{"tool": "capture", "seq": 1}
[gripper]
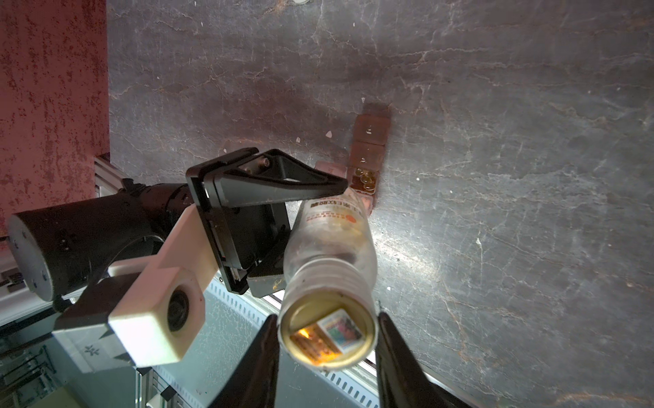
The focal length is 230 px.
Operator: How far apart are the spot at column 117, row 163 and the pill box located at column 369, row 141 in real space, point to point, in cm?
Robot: Roughly 59.1 cm.
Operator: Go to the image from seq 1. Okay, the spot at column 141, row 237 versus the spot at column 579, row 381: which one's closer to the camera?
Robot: The spot at column 141, row 237.
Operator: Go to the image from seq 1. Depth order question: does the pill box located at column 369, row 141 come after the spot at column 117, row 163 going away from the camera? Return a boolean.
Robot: False
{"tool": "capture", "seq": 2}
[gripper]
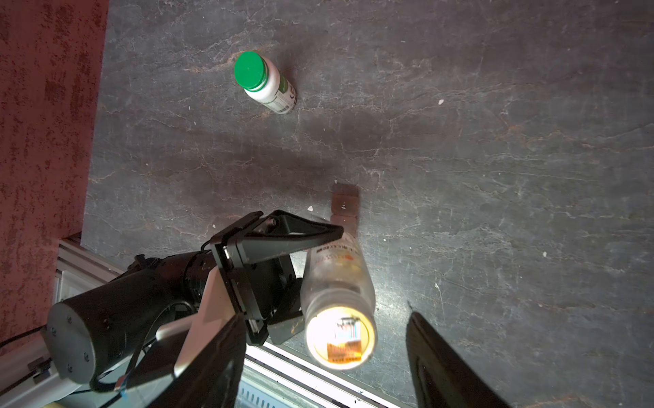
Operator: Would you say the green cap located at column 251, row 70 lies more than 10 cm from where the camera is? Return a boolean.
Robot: True
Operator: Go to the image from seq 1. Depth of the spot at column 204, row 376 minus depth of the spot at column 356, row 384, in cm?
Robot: Roughly 17.9 cm.
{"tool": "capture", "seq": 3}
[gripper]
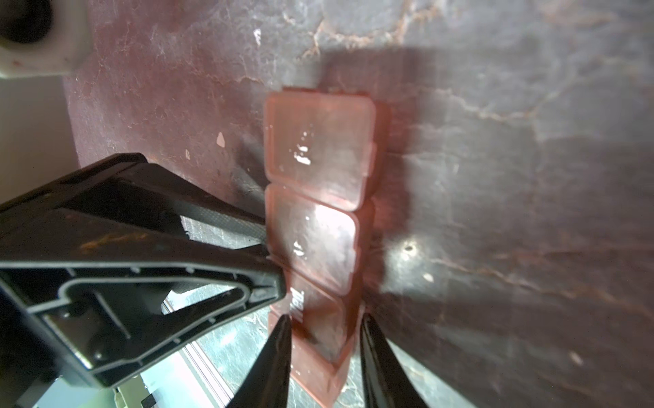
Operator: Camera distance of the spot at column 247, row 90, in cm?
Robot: Roughly 11.2 cm.
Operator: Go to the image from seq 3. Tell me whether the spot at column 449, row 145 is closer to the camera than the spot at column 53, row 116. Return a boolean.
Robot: True
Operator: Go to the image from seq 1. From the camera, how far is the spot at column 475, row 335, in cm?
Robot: Roughly 28.8 cm.
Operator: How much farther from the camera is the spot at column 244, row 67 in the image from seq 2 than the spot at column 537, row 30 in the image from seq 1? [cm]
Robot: 6.6 cm.
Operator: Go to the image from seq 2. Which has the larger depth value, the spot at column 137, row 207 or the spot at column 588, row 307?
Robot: The spot at column 137, row 207.
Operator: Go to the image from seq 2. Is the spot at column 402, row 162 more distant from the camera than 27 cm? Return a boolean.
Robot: True
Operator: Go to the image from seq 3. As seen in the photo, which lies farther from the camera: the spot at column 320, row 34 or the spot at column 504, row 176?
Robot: The spot at column 320, row 34.
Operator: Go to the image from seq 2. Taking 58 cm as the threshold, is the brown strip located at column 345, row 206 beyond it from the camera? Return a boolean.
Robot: False
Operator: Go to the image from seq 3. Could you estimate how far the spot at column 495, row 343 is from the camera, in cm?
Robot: Roughly 7.1 cm.
